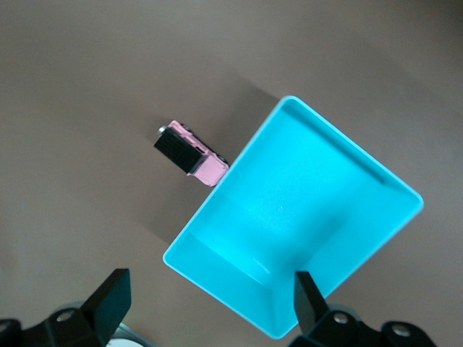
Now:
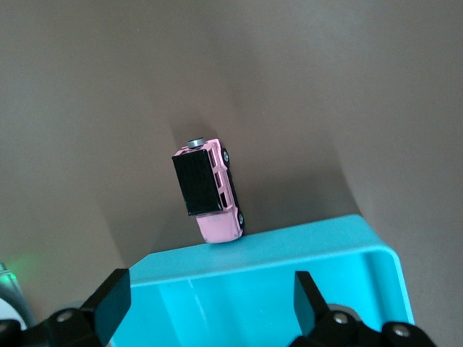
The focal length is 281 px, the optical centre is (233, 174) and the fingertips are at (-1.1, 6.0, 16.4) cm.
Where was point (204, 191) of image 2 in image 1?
[185, 151]
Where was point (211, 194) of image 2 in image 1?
[190, 150]
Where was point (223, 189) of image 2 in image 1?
[195, 144]
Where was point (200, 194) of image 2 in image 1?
[183, 154]
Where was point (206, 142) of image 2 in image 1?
[168, 125]
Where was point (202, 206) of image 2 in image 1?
[190, 161]
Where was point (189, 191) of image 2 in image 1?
[177, 158]
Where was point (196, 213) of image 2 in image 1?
[191, 170]
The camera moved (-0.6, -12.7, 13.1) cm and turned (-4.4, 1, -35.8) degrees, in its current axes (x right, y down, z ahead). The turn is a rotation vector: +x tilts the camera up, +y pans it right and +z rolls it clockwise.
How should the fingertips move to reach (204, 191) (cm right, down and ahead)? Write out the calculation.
Match in image 1: (185, 151)
Lens distortion: small
Without the rotation = (185, 151) rotated by (4.4, -1, 35.8) degrees = (209, 105)
Shift in y = 105 - 191 = -86 px
Pixels from centre = 105 - 174 = -69 px
Depth = (focal length * move down - pixels from centre * move ahead) / shift = (281 * (-12.7) - (-69) * 13.1) / (-86) = (-3568.7 - (-903.9)) / (-86) = -2664.8 / (-86) = 31.0 cm
Right of the camera = (x - centre x) * depth / focal length = (204 - 233) * 31.0 / 281 = -3.2 cm
Down from the camera = (y - centre y) * depth / focal length = (191 - 174) * 31.0 / 281 = 1.9 cm
Offset = (right, down, depth) - fingertips = (-3.2, 1.9, 31.0) - (-1.1, 6.0, 16.4) = (-2.1, -4.1, 14.6) cm
Would closing now pinch that exact spot? no
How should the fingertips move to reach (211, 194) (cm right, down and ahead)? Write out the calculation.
Match in image 1: (190, 150)
Lens distortion: small
Without the rotation = (190, 150) rotated by (4.4, -1, 35.8) degrees = (214, 107)
Shift in y = 107 - 194 = -87 px
Pixels from centre = 107 - 174 = -67 px
Depth = (focal length * move down - pixels from centre * move ahead) / shift = (281 * (-12.7) - (-67) * 13.1) / (-87) = (-3568.7 - (-877.7)) / (-87) = -2691 / (-87) = 30.9 cm
Right of the camera = (x - centre x) * depth / focal length = (211 - 233) * 30.9 / 281 = -2.4 cm
Down from the camera = (y - centre y) * depth / focal length = (194 - 174) * 30.9 / 281 = 2.2 cm
Offset = (right, down, depth) - fingertips = (-2.4, 2.2, 30.9) - (-1.1, 6.0, 16.4) = (-1.3, -3.8, 14.5) cm
Would closing now pinch that exact spot? no
